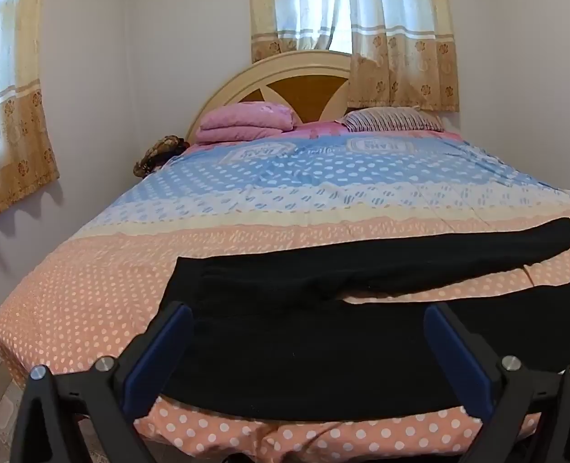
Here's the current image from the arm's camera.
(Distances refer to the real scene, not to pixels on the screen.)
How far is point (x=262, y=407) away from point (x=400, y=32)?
Approx. 6.8 feet.

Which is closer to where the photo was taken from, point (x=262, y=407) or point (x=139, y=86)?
Point (x=262, y=407).

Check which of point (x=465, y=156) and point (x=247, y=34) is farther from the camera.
Point (x=247, y=34).

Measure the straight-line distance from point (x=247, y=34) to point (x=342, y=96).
Approx. 2.8 feet.

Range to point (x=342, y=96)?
Approx. 5.7 feet.

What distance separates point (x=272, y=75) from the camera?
Approx. 5.6 feet.

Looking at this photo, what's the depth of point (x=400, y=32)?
Approx. 4.6 feet.

